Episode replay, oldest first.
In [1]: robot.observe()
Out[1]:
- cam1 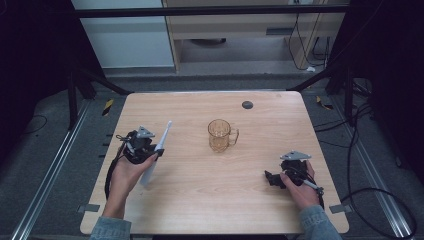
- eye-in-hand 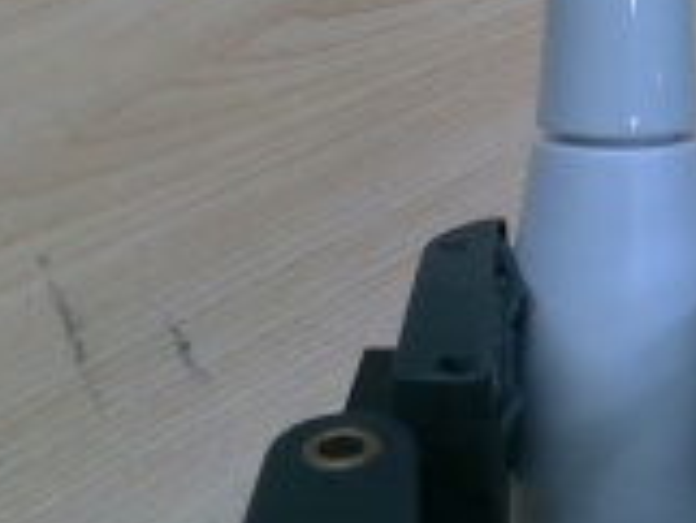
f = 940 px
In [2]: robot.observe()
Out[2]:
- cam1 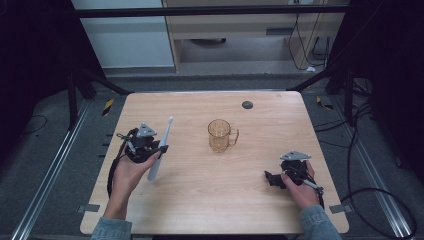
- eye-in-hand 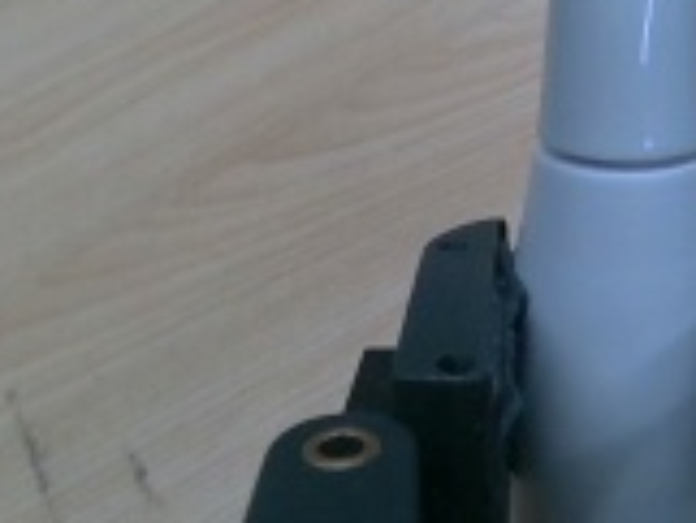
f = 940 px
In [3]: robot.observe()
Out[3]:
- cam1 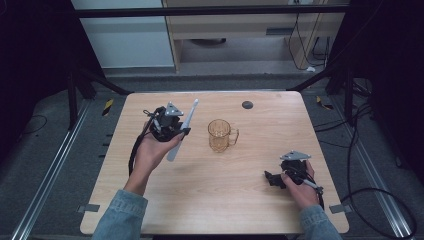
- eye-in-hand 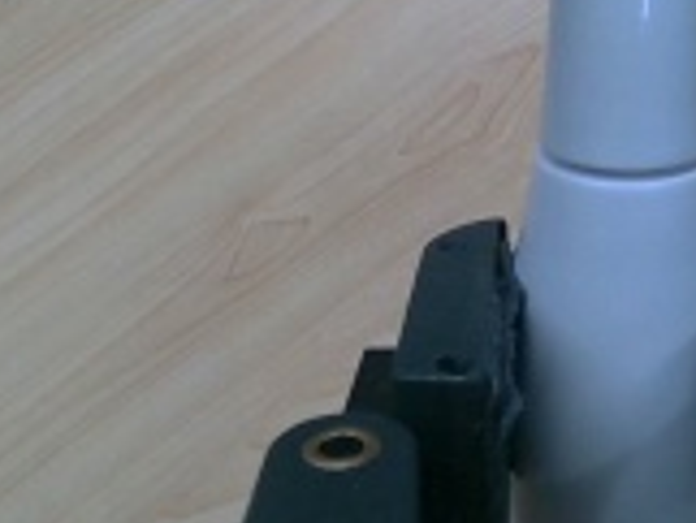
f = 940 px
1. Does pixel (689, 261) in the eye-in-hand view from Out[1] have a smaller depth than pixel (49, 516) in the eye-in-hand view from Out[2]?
yes
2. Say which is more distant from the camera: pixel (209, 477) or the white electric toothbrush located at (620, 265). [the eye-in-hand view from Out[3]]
pixel (209, 477)
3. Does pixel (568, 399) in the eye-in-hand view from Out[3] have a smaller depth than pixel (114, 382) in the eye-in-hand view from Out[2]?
yes
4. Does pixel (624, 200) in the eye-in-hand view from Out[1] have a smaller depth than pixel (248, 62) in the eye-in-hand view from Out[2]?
yes
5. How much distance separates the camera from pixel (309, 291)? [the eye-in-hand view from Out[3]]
0.299 meters
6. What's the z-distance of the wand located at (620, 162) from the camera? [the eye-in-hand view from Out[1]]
0.083 meters
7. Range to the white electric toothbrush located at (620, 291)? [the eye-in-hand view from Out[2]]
0.083 meters
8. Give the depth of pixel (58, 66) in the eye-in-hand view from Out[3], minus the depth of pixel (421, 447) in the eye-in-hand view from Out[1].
0.295 meters
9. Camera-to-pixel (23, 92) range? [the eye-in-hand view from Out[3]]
0.370 meters
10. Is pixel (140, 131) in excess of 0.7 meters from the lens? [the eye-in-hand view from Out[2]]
no
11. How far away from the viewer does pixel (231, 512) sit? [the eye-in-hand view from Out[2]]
0.226 meters
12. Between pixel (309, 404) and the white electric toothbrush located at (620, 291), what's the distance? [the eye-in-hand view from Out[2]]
0.158 meters
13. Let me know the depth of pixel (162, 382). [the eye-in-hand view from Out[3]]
0.298 meters
